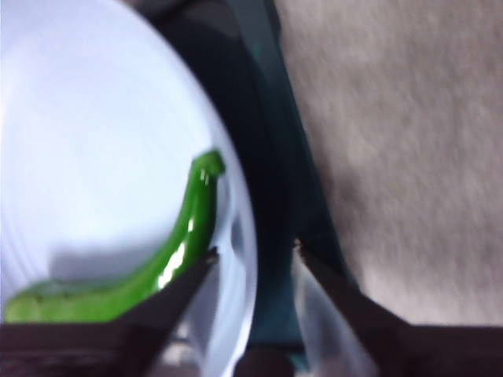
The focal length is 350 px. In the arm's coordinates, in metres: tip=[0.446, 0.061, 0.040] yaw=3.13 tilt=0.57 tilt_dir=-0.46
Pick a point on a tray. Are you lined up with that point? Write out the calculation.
Tray: pixel (267, 157)
Where the gripper would land: (263, 270)
Offset right in the image: about -0.007 m
Offset up in the image: about 0.039 m
Image right, in the arm's axes = (cos(yaw), sin(yaw)) = (cos(3.13), sin(3.13)) = (-1.000, 0.012)
Image up, in the arm's axes = (-sin(yaw), cos(yaw)) = (-0.012, -1.000)
Move = offset right * image right + offset up * image up = -0.007 * (-1.000, 0.012) + 0.039 * (-0.012, -1.000) = (0.007, -0.039) m
Target = tip + move = (0.446, 0.061) + (0.007, -0.039) = (0.453, 0.022) m
Distance to move = sqrt(0.007^2 + (-0.039)^2) = 0.040 m
Lined up (within 0.02 m)? 0.040 >= 0.02, so no
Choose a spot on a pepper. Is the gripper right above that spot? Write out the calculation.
Pepper: pixel (119, 291)
Where the gripper would land: (263, 270)
Offset right in the image: about -0.060 m
Offset up in the image: about -0.018 m
Image right, in the arm's axes = (cos(yaw), sin(yaw)) = (cos(3.13), sin(3.13)) = (-1.000, 0.012)
Image up, in the arm's axes = (-sin(yaw), cos(yaw)) = (-0.012, -1.000)
Move = offset right * image right + offset up * image up = -0.060 * (-1.000, 0.012) + (-0.018) * (-0.012, -1.000) = (0.060, 0.017) m
Target = tip + move = (0.446, 0.061) + (0.060, 0.017) = (0.506, 0.078) m
Distance to move = sqrt(0.060^2 + 0.017^2) = 0.062 m
Lined up (within 0.02 m)? 0.062 >= 0.02, so no
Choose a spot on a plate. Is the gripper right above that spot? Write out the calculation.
Plate: pixel (79, 118)
Where the gripper would land: (263, 270)
Offset right in the image: about -0.102 m
Offset up in the image: about 0.055 m
Image right, in the arm's axes = (cos(yaw), sin(yaw)) = (cos(3.13), sin(3.13)) = (-1.000, 0.012)
Image up, in the arm's axes = (-sin(yaw), cos(yaw)) = (-0.012, -1.000)
Move = offset right * image right + offset up * image up = -0.102 * (-1.000, 0.012) + 0.055 * (-0.012, -1.000) = (0.101, -0.056) m
Target = tip + move = (0.446, 0.061) + (0.101, -0.056) = (0.547, 0.005) m
Distance to move = sqrt(0.101^2 + (-0.056)^2) = 0.115 m
Lined up (within 0.02 m)? 0.115 >= 0.02, so no
